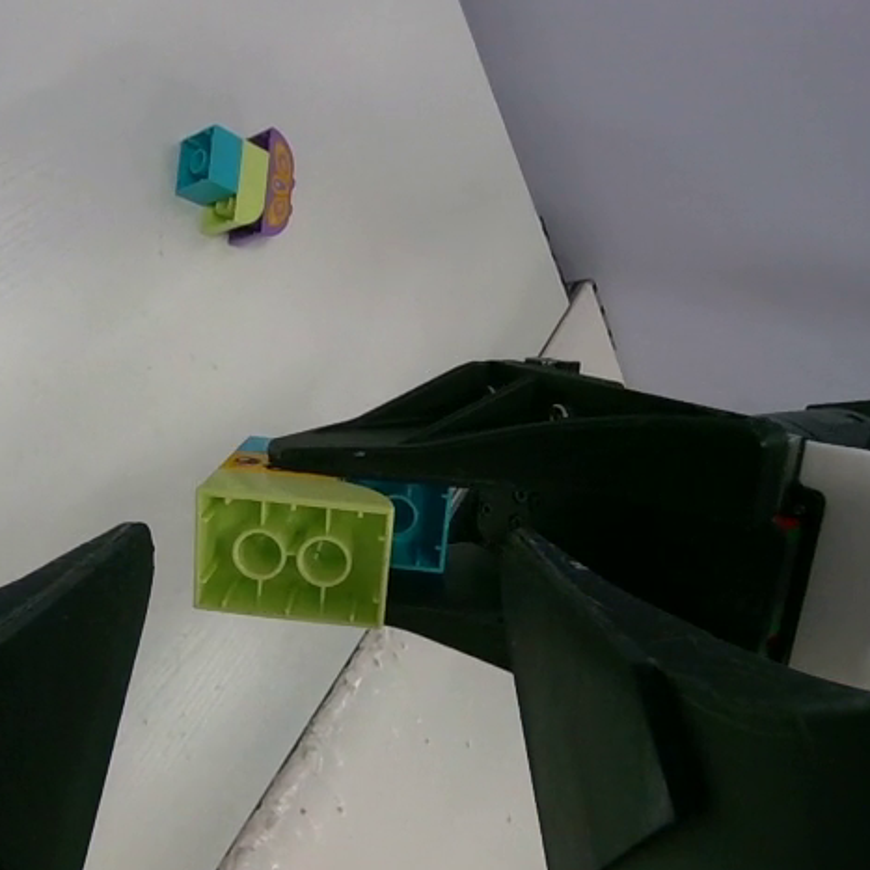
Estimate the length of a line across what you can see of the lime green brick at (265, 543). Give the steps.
Physical size ≈ 4.6 cm
Edge pixels: (197, 537), (388, 556)
Size in the image = √((388 - 197)² + (556 - 537)²) = 192 px
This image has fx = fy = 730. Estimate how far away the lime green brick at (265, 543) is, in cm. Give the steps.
Distance from the camera = focal length · physical size / size in the image = 730 · 4.6 / 192 = 17.5 cm
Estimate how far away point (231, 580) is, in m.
0.18
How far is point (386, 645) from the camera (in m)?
0.54
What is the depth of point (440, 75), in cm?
57.7
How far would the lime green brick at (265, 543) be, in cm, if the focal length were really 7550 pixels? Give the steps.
Distance from the camera = focal length · physical size / size in the image = 7550 · 4.6 / 192 = 180.9 cm
